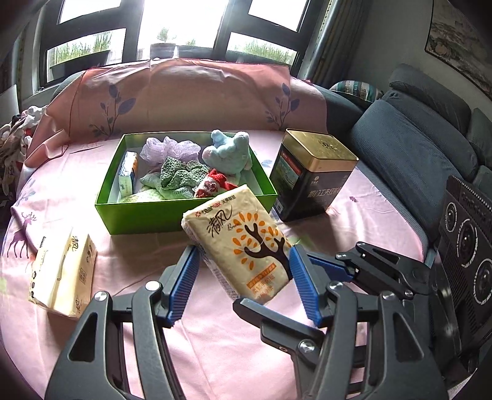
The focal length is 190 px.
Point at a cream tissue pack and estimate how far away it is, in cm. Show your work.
Location: (240, 243)
Endpoints: (209, 200), (277, 294)
Apparent span = √((277 − 209)² + (294 − 200)²) = 116 px
True span ≈ 7.1 cm
Distance from the camera = focal length × true span ÷ apparent span = 190 × 7.1 ÷ 116 = 11.6 cm
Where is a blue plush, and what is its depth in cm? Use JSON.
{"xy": [229, 154], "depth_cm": 33.6}
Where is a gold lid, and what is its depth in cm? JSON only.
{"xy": [324, 147], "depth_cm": 28.8}
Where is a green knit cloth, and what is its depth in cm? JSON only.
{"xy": [178, 172], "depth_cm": 27.9}
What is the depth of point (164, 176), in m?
0.265
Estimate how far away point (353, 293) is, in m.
0.067
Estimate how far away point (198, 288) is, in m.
0.224
